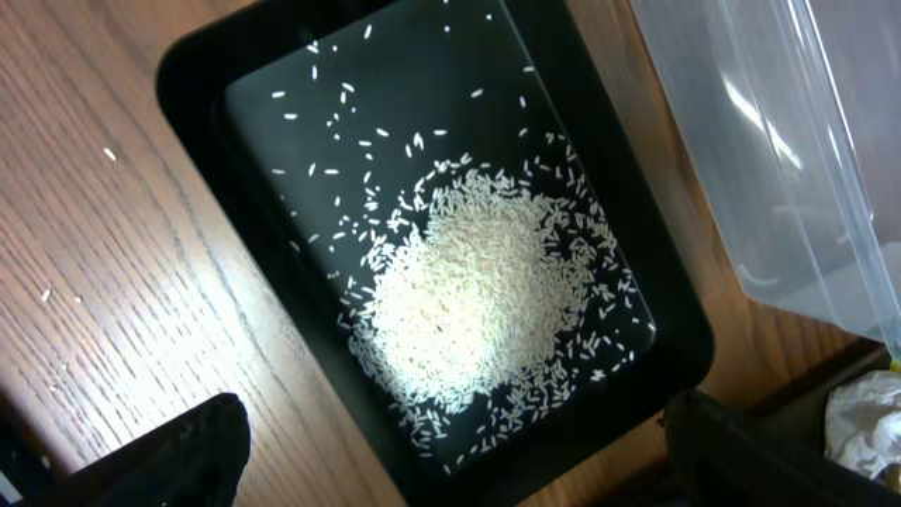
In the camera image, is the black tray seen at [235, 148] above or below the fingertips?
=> Above.
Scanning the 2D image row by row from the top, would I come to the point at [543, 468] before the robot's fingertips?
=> No.
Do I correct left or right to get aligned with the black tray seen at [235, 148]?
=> Left.
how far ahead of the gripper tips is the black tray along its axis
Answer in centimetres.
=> Roughly 15.8 cm.
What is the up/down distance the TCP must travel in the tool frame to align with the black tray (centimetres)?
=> Up: 1.9 cm.
